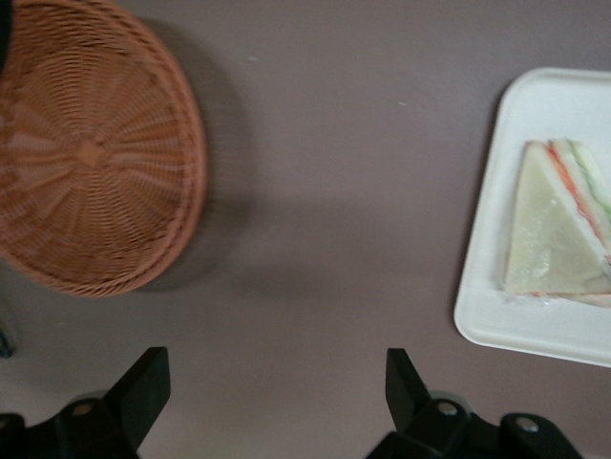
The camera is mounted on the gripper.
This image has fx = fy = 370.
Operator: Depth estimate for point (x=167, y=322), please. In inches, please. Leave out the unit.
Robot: 17.6
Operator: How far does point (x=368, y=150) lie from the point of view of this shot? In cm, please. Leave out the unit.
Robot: 36.6
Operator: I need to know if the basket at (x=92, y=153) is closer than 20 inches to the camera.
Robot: yes
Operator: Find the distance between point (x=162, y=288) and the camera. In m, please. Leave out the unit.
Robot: 0.437
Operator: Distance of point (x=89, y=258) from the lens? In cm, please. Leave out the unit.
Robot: 42.1
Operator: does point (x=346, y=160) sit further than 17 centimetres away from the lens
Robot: yes
